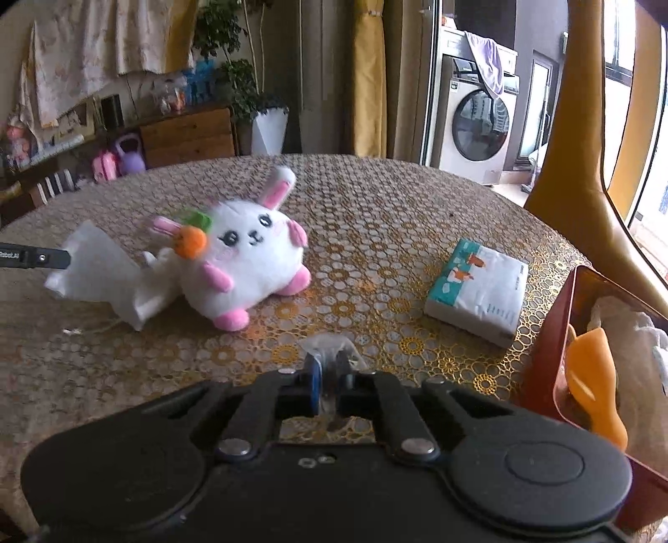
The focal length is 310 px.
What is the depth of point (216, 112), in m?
1.372
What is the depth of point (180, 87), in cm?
135.2
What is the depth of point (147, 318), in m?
0.235
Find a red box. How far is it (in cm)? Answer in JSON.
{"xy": [543, 393], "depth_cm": 13.7}
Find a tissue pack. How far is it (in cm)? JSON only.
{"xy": [479, 289], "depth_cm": 25.1}
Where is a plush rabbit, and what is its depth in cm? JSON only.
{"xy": [242, 253], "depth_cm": 21.4}
